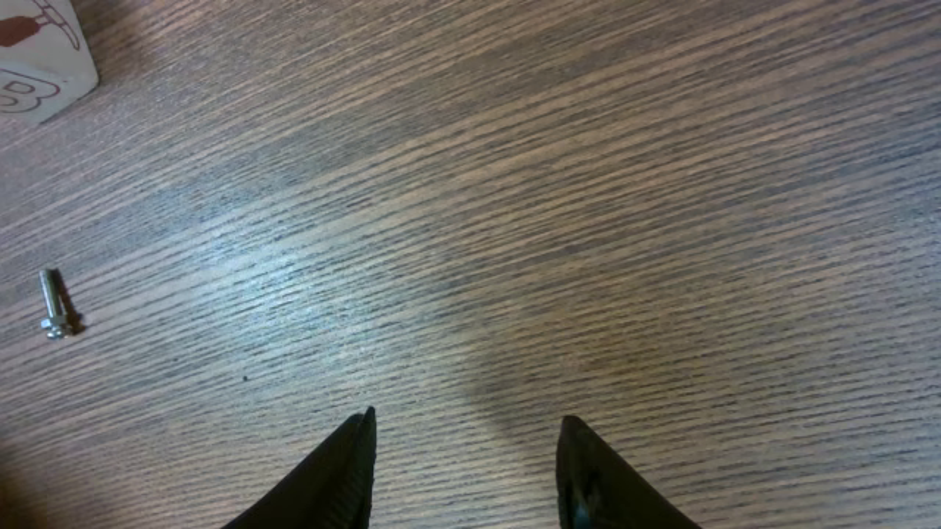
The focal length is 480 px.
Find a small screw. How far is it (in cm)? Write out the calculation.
Location: (56, 325)
Opposite edges: (39, 275), (59, 338)
Apparent size = sqrt((59 - 39)^2 + (338 - 275)^2) = 66 px
Physical size: about 2.1 cm
Depth = focal length * physical size / apparent size = 480 * 2.1 / 66 = 15.3 cm
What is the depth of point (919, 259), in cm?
9.7
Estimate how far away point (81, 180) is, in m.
0.147
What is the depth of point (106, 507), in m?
0.153
